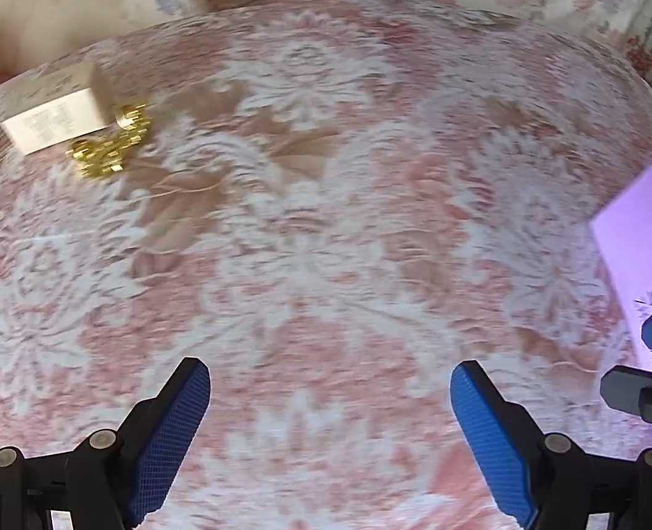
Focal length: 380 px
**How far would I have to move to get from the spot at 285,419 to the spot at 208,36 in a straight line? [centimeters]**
About 39.0 cm apart.

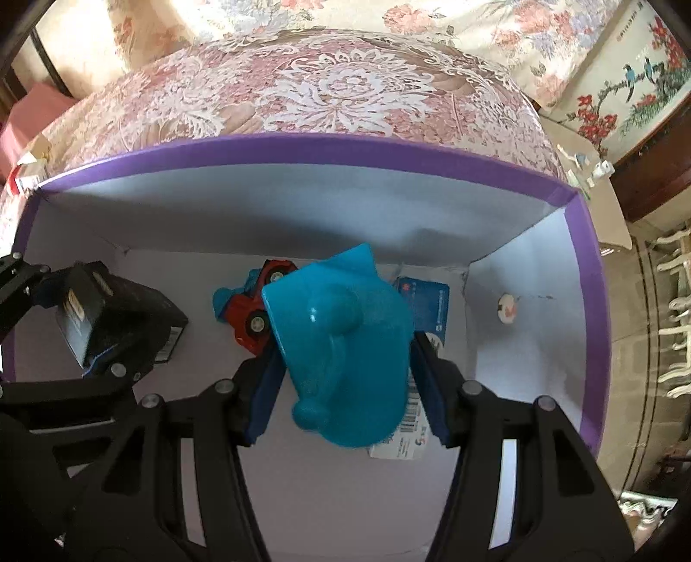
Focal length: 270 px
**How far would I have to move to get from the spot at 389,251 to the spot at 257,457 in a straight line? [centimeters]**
About 16.1 cm apart.

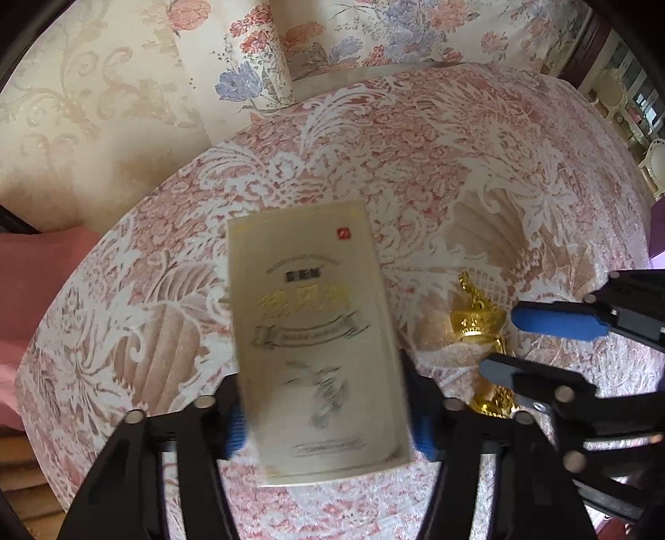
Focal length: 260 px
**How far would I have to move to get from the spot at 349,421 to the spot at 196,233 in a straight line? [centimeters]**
About 13.5 cm apart.

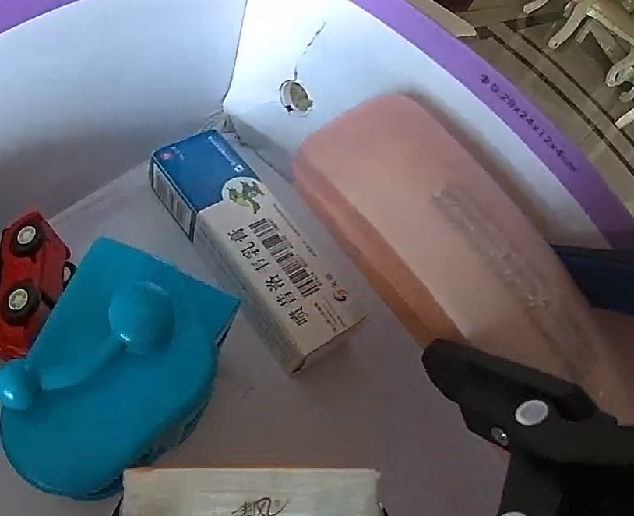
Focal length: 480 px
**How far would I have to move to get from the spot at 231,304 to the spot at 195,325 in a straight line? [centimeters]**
About 1.6 cm apart.

